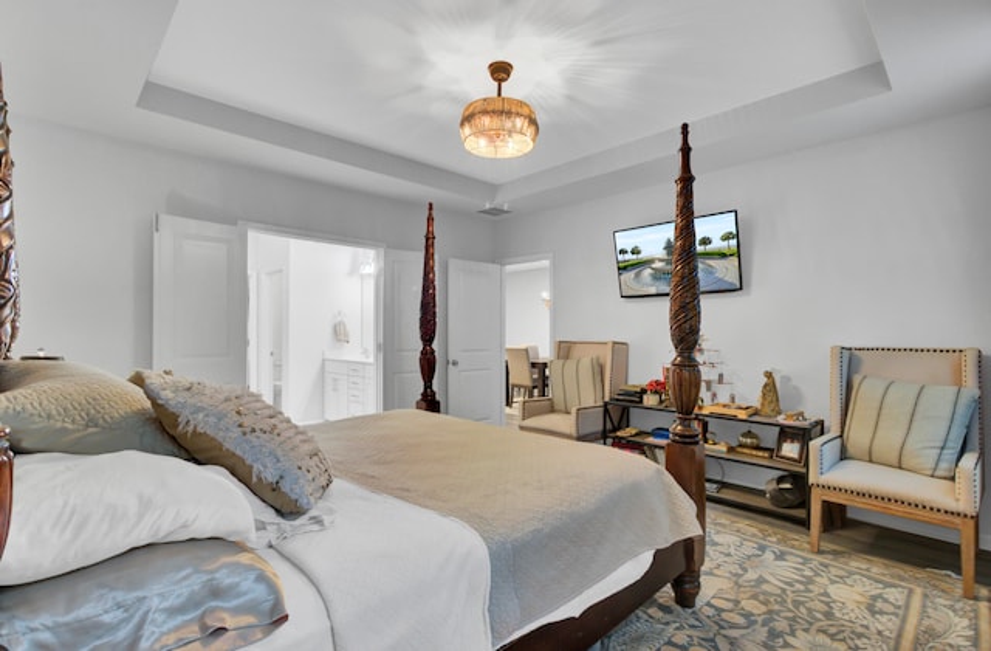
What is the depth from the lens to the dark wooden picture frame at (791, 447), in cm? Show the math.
Edges: (794, 426), (788, 461)
Real span across the view ~ 23.2 cm
Span in the image = sqrt((794 - 788)**2 + (461 - 426)**2) = 36 px
Focal length ~ 500 px
Distance from the camera = focal length * real span / span in the image = 500 * 23.2 / 36 = 322.2 cm
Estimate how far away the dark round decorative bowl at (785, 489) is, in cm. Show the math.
Edges: (764, 490), (806, 490)
Real span across the view ~ 28.5 cm
Span in the image = 806 - 764 = 42 px
Distance from the camera = focal length * real span / span in the image = 500 * 28.5 / 42 = 339.3 cm
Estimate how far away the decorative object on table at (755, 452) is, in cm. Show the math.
Edges: (732, 449), (773, 454)
Real span across the view ~ 29.0 cm
Span in the image = sqrt((773 - 732)**2 + (454 - 449)**2) = 41 px
Distance from the camera = focal length * real span / span in the image = 500 * 29.0 / 41 = 353.7 cm
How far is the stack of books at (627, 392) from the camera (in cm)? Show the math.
Edges: (614, 394), (643, 397)
Real span across the view ~ 24.8 cm
Span in the image = sqrt((643 - 614)**2 + (397 - 394)**2) = 29 px
Distance from the camera = focal length * real span / span in the image = 500 * 24.8 / 29 = 427.6 cm
